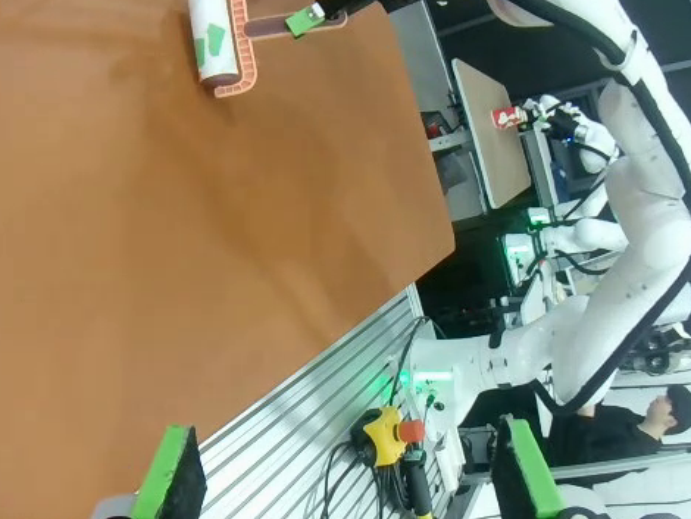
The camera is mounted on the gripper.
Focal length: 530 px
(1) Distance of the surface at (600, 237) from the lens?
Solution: 71.5 inches
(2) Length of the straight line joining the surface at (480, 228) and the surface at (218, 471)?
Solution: 69.0 inches
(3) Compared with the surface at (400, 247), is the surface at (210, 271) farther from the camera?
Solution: Nope
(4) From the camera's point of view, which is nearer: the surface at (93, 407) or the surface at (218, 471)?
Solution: The surface at (93, 407)
